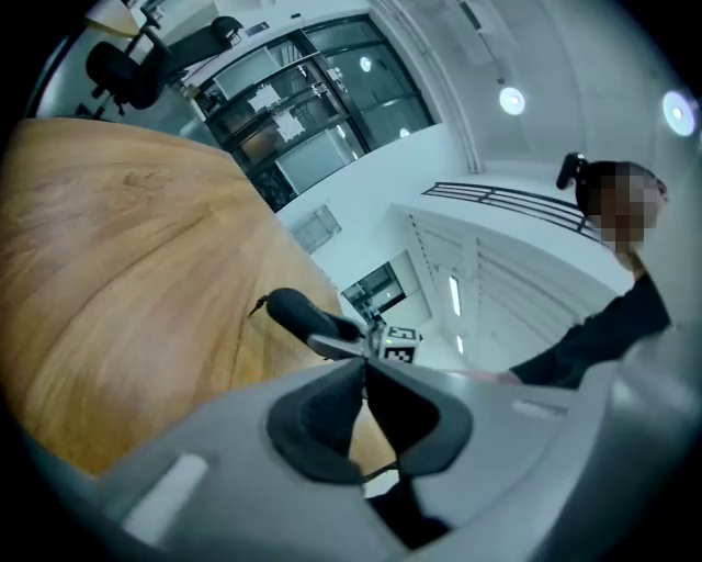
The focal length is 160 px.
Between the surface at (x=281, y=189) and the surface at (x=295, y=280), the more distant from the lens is the surface at (x=281, y=189).
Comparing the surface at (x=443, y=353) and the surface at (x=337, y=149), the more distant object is the surface at (x=443, y=353).
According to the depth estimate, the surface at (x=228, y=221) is 0.36 m from the camera.
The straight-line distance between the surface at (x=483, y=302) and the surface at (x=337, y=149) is 3.96 m.
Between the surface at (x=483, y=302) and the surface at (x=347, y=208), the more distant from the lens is the surface at (x=347, y=208).
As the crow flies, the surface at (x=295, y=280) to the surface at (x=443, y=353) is 5.54 m.
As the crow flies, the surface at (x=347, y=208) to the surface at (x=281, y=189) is 1.31 m.
